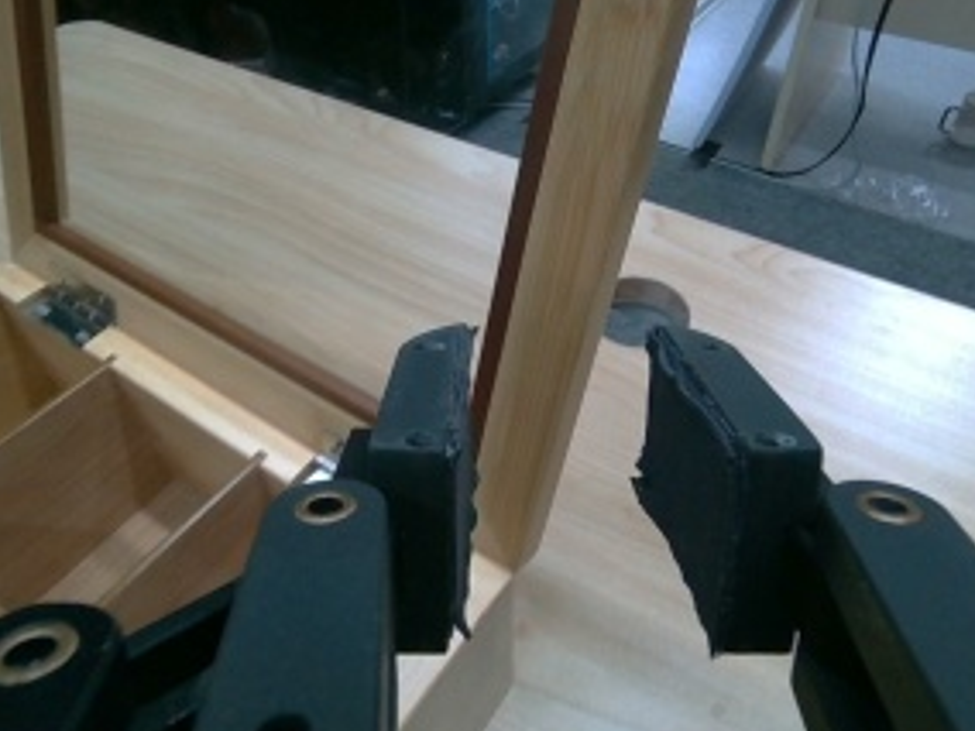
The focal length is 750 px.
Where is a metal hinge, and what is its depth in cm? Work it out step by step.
Location: (70, 307)
Opposite edges: (55, 331), (86, 286)
Apparent size = √((86 − 55)² + (331 − 286)²) = 55 px
True size ≈ 1.8 cm
Depth = focal length × true size / apparent size = 750 × 1.8 / 55 = 24.5 cm
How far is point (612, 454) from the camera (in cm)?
30.2
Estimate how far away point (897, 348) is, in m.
0.340
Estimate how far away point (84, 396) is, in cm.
23.6
